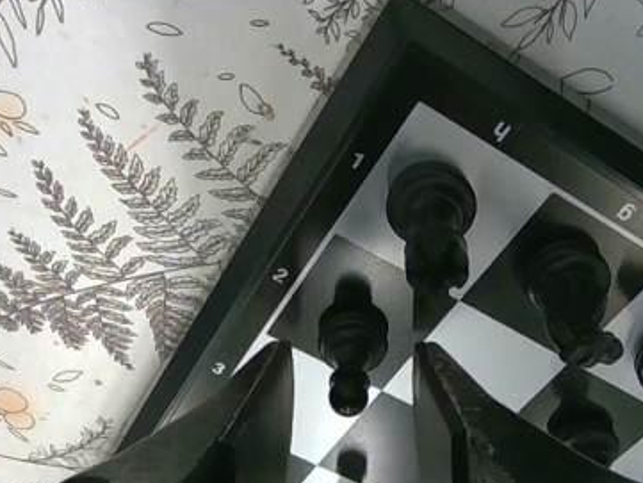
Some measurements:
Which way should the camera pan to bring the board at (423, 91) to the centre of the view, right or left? right
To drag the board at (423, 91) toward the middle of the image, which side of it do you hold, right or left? left
